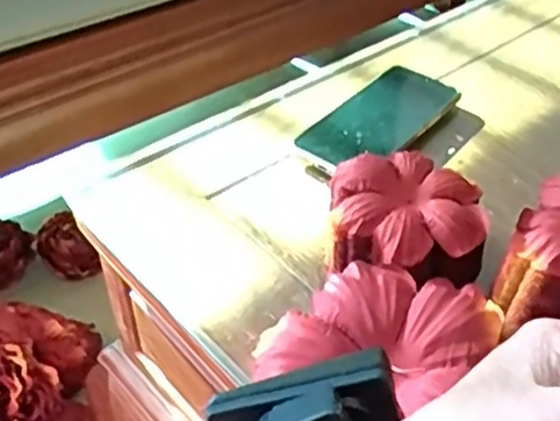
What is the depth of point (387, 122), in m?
0.612
